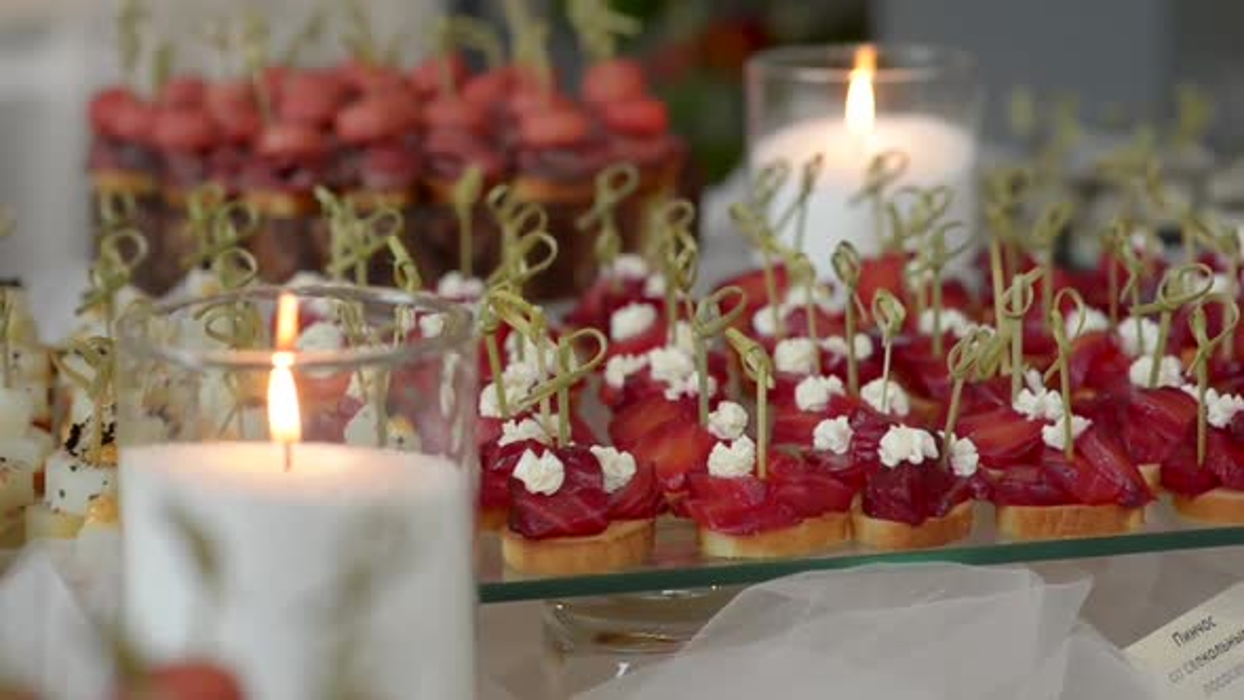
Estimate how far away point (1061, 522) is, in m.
0.99
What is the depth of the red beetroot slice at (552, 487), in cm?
96.6
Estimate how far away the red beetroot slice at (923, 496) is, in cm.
98.7
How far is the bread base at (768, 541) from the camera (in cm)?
98.1
